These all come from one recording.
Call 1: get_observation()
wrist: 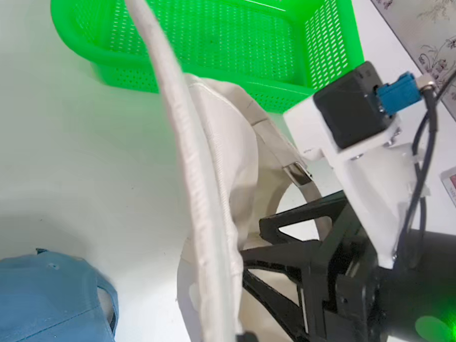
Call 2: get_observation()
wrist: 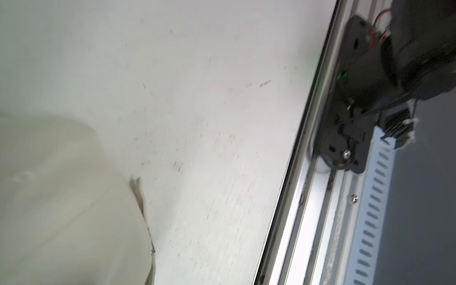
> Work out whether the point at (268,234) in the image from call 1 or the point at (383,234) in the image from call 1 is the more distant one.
The point at (268,234) in the image from call 1
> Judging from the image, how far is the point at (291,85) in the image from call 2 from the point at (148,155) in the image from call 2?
Around 7.1 inches
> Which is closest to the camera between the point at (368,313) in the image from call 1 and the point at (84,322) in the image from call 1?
The point at (368,313) in the image from call 1
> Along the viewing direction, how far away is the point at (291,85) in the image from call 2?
Around 11.9 inches
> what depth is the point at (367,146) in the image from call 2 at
Around 11.6 inches
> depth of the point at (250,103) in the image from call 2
Around 11.0 inches
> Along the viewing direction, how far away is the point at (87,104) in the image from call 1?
Around 16.4 inches
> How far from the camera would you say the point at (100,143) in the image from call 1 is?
Around 15.9 inches
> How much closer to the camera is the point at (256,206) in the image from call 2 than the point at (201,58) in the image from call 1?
9.2 inches
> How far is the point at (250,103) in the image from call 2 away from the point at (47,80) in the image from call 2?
Around 7.4 inches
